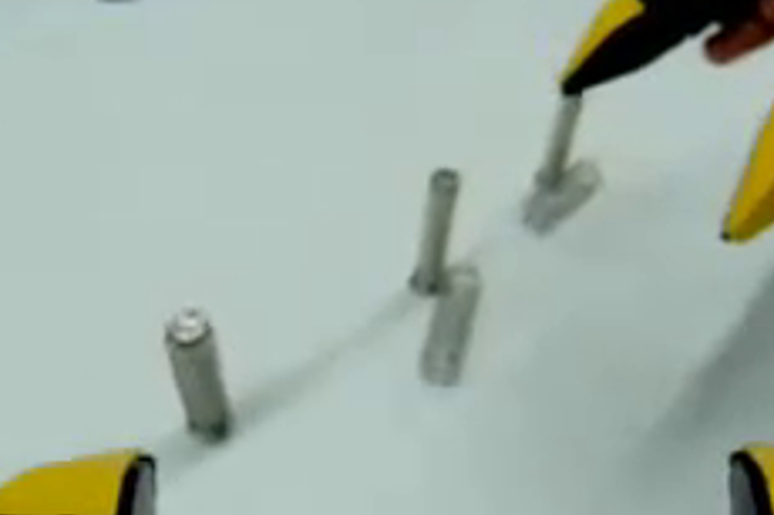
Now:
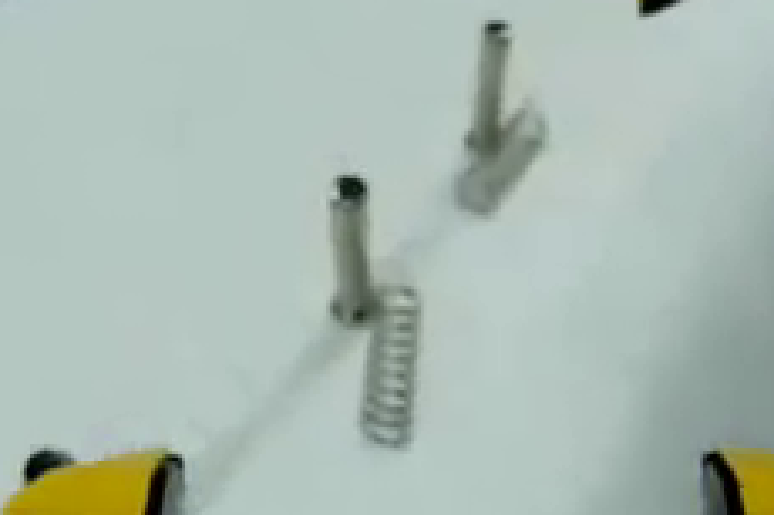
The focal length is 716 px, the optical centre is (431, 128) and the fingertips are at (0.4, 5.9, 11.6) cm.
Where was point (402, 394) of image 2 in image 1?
[455, 359]
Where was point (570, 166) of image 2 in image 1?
[618, 210]
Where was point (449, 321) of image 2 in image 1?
[503, 312]
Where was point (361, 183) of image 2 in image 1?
[456, 177]
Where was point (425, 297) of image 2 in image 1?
[485, 288]
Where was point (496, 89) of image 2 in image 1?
[565, 139]
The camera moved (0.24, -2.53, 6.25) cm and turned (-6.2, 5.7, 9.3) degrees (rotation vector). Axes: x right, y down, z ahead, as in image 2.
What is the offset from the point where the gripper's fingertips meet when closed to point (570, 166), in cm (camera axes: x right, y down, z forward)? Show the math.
In image 1: (618, 210)
Lens distortion: small
Corrected for the turn = (618, 210) rotated by (6.2, -5.7, -9.3) degrees = (547, 107)
Parallax in y = 107 - 166 = -59 px
Pixels from centre = 107 - 128 = -21 px
Depth = (focal length · move down - pixels from centre · move ahead) / parallax = (716 · (-2.53) - (-21) · 6.25) / (-59) = (-1811.48 - (-131.25)) / (-59) = -1680.23 / (-59) = 28.5 cm
Right of the camera = (x - centre x) · depth / focal length = (570 - 431) · 28.5 / 716 = 5.5 cm
Down from the camera = (y - centre y) · depth / focal length = (166 - 128) · 28.5 / 716 = 1.5 cm
From the fingertips = (right, down, depth) - fingertips = (5.5, 1.5, 28.5) - (0.4, 5.9, 11.6) = (5.1, -4.4, 16.9) cm
Would closing now pinch that exact spot? no
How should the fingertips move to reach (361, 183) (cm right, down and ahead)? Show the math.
In image 1: (456, 177)
Lens distortion: small
Corrected for the turn = (456, 177) rotated by (6.2, -5.7, -9.3) degrees = (386, 101)
Parallax in y = 101 - 183 = -82 px
Pixels from centre = 101 - 128 = -27 px
Depth = (focal length · move down - pixels from centre · move ahead) / parallax = (716 · (-2.53) - (-27) · 6.25) / (-82) = (-1811.48 - (-168.75)) / (-82) = -1642.73 / (-82) = 20.0 cm
Right of the camera = (x - centre x) · depth / focal length = (361 - 431) · 20.0 / 716 = -2.0 cm
Down from the camera = (y - centre y) · depth / focal length = (183 - 128) · 20.0 / 716 = 1.5 cm
From the fingertips = (right, down, depth) - fingertips = (-2.0, 1.5, 20.0) - (0.4, 5.9, 11.6) = (-2.4, -4.4, 8.4) cm
Would closing now pinch that exact spot? no
